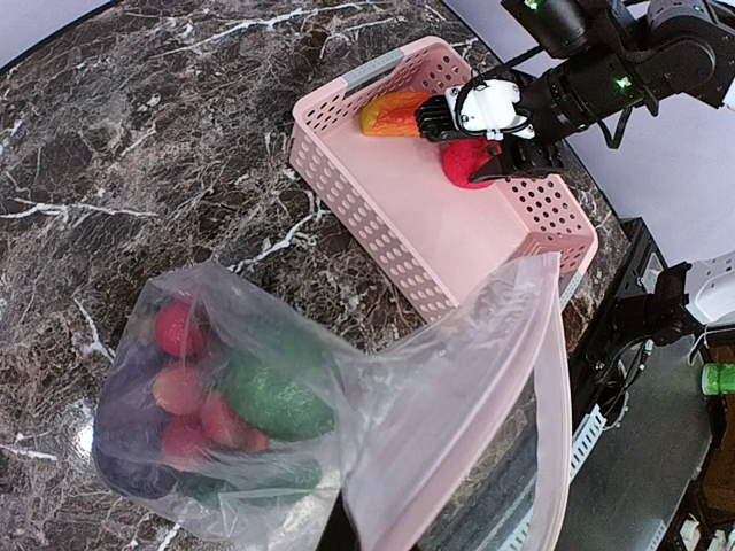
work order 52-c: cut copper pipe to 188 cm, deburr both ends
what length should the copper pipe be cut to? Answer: it should be cut to 188 cm.
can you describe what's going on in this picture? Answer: a black robot hand reaches into a pink basket holding a couple of colorful items, next to a clear plastic bag of red, green and purple things on a dark marbled surface.
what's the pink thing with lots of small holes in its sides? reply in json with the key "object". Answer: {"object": "basket"}
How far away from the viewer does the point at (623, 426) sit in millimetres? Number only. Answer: 464
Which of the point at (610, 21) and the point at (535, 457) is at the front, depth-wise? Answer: point at (610, 21)
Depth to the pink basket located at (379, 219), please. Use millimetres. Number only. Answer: 310
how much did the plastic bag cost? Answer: the photo can't tell me what the bag cost.
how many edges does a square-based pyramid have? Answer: eight edges
